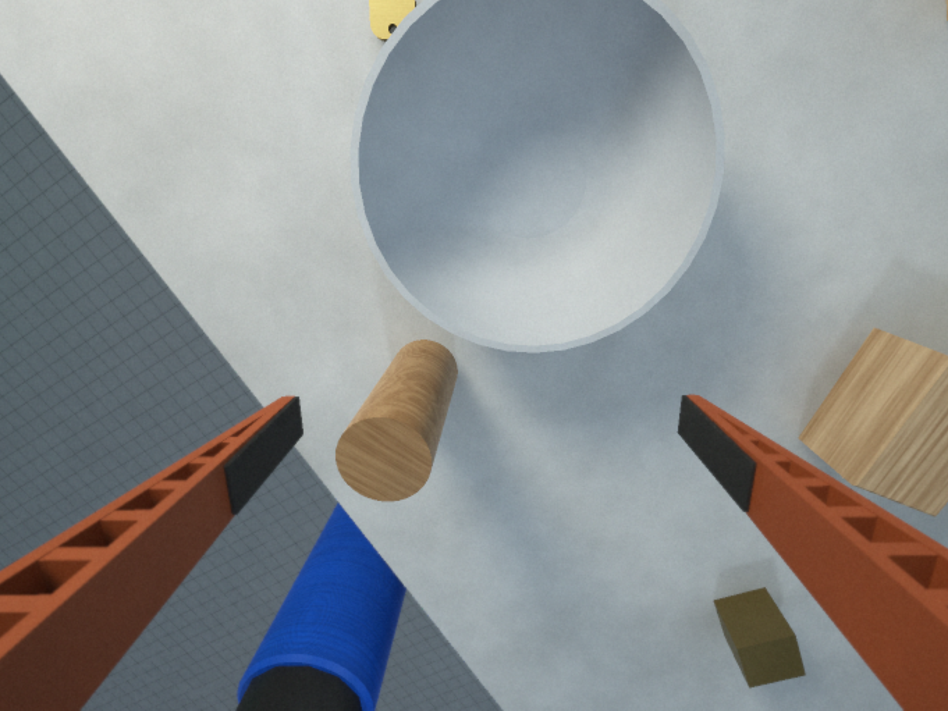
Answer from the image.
(1) Alignment to the key, two components please: lateral and vertical. (Unit: centimetres) Answer in a sentence.
Solution: Adjust 4.2 centimetres left and 13.9 centimetres up.
(2) Alignment to the bowl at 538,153, two components please: lateral and vertical. (Unit: centimetres) Answer in a sentence.
Solution: Adjust 2.1 centimetres right and 8.0 centimetres up.
(3) Alignment to the cube at 759,637, two components please: lateral and vertical. (Unit: centimetres) Answer in a sentence.
Solution: Adjust 15.0 centimetres right and 17.5 centimetres down.
(4) Alignment to the block at 905,422, two components please: lateral and vertical. (Unit: centimetres) Answer in a sentence.
Solution: Adjust 17.9 centimetres right and 3.3 centimetres down.
(5) Alignment to the cylinder, two components please: lateral and vertical. (Unit: centimetres) Answer in a sentence.
Solution: Adjust 3.2 centimetres left and 1.6 centimetres down.
(6) Alignment to the surface at 389,148, two components please: lateral and vertical. (Unit: centimetres) Answer in a sentence.
Solution: Adjust 4.1 centimetres left and 7.9 centimetres up.
(7) How far are the gripper fingertips from the surface at 720,354? (Unit: centimetres) Tell me briefly.
Solution: About 16.0 centimetres straight-line.
(8) The surface at 677,337, relative to the gripper: left side or right side? Tell me briefly.
Solution: Confirmed: right.
